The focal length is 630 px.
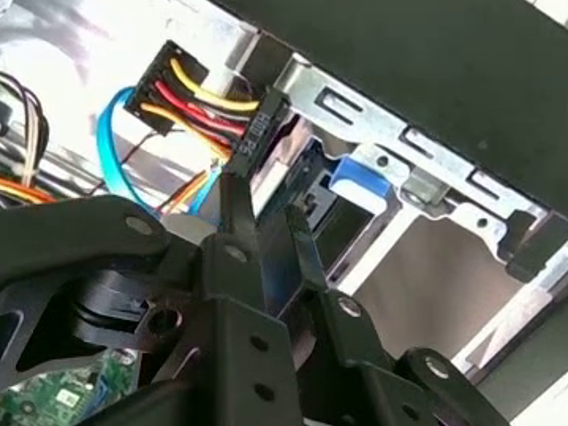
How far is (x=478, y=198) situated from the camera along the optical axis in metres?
0.177

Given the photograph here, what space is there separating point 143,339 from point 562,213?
119 millimetres

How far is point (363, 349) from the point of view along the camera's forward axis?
115 millimetres

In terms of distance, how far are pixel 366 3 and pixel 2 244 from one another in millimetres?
101

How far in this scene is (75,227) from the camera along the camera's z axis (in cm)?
10.0

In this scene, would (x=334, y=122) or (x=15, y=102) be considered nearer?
(x=334, y=122)

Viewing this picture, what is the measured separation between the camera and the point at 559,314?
0.187 meters

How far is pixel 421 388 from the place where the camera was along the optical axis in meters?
0.115

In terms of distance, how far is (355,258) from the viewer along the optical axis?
20.1cm

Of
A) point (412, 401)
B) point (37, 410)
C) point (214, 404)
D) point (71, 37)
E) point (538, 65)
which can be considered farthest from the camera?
point (37, 410)

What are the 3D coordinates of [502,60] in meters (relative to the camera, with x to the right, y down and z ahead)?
(0.051, -0.035, 0.156)

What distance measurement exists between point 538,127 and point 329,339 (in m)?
0.084

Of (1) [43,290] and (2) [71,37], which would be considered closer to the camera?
(1) [43,290]

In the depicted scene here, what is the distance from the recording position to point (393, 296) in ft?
1.018

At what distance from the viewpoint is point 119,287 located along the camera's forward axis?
104mm

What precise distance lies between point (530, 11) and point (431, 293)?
0.148m

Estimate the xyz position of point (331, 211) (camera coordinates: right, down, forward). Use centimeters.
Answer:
(1.4, 0.0, 19.4)

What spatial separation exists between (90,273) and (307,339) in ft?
0.149

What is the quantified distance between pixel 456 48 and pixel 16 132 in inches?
10.00

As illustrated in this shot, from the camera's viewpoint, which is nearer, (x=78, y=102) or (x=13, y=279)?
(x=13, y=279)

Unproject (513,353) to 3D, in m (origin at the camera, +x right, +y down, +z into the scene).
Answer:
(0.068, 0.042, 0.193)

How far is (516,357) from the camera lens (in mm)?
192

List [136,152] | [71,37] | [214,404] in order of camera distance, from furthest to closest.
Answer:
[136,152], [71,37], [214,404]
